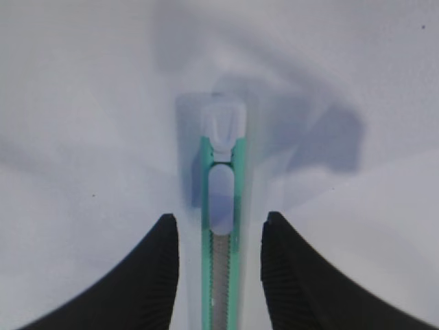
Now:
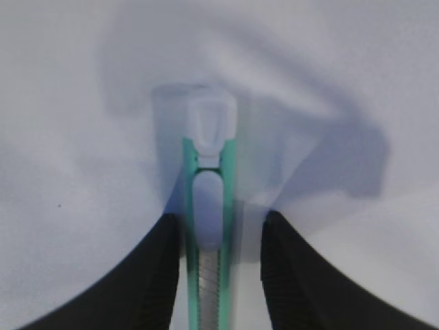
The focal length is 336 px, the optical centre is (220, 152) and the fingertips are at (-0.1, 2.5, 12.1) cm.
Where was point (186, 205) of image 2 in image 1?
[202, 193]
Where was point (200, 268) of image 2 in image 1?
[213, 251]
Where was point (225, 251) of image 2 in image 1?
[234, 234]
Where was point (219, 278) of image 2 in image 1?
[229, 261]
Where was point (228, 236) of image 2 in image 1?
[237, 223]
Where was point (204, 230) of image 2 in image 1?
[217, 215]
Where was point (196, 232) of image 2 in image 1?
[210, 217]
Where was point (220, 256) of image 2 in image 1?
[230, 239]
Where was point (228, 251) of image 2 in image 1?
[237, 233]
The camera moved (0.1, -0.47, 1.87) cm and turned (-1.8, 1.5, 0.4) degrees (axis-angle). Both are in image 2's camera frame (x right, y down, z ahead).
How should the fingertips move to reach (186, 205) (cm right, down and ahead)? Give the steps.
Match in image 1: (202, 193)
Lens distortion: small
Corrected for the turn = (202, 193) rotated by (1.8, -1.5, -0.4) degrees = (193, 183)
Shift in y = 183 − 205 = -22 px
Pixels from centre = 183 − 152 = 31 px
Depth = (focal length × move down − pixels from centre × move ahead) / shift = (336 × (-0.47) − 31 × 1.87) / (-22) = (-157.92 − 57.97) / (-22) = -215.89 / (-22) = 9.8 cm
Right of the camera = (x − centre x) × depth / focal length = (186 − 220) × 9.8 / 336 = -1.0 cm
Down from the camera = (y − centre y) × depth / focal length = (205 − 152) × 9.8 / 336 = 1.5 cm
Offset = (right, down, depth) − fingertips = (-1.0, 1.5, 9.8) − (-0.1, 2.5, 12.1) = (-0.9, -1.0, -2.3) cm
Between the fingers? no
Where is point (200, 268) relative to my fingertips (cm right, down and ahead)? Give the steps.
Match in image 1: (213, 251)
Lens distortion: small
Corrected for the turn = (213, 251) rotated by (1.8, -1.5, -0.4) degrees = (205, 240)
Shift in y = 240 − 268 = -28 px
Pixels from centre = 240 − 152 = 88 px
Depth = (focal length × move down − pixels from centre × move ahead) / shift = (336 × (-0.47) − 88 × 1.87) / (-28) = (-157.92 − 164.56) / (-28) = -322.48 / (-28) = 11.5 cm
Right of the camera = (x − centre x) × depth / focal length = (200 − 220) × 11.5 / 336 = -0.7 cm
Down from the camera = (y − centre y) × depth / focal length = (268 − 152) × 11.5 / 336 = 4.0 cm
Offset = (right, down, depth) − fingertips = (-0.7, 4.0, 11.5) − (-0.1, 2.5, 12.1) = (-0.6, 1.5, -0.6) cm
Between the fingers? maybe
